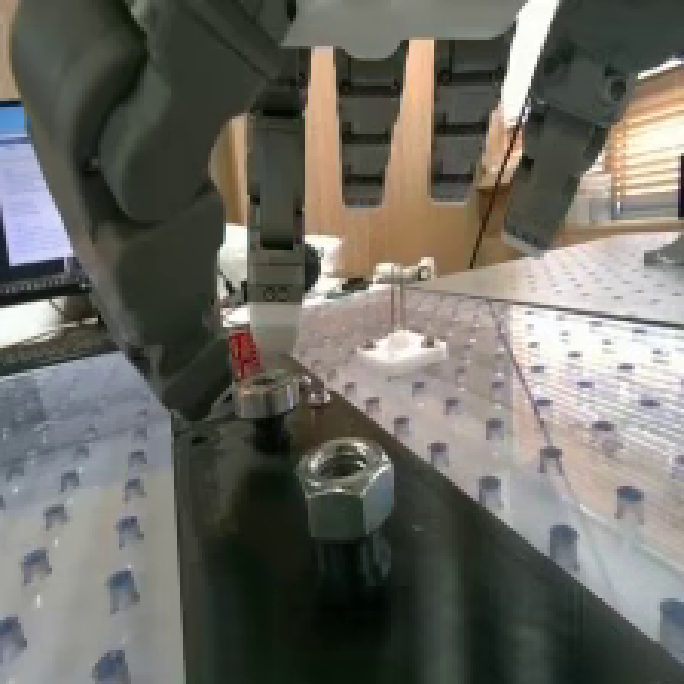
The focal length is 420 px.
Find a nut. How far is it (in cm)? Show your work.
Location: (346, 487)
Edge pixels: (306, 499), (392, 479)
Apparent size = √((392 - 306)² + (499 - 479)²) = 88 px
Actual size ≈ 1.8 cm
Distance = focal length · actual size / apparent size = 420 · 1.8 / 88 = 8.6 cm
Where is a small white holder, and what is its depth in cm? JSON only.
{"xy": [401, 352], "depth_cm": 22.2}
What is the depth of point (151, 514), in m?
0.13
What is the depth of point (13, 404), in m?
0.27
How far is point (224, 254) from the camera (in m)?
1.07
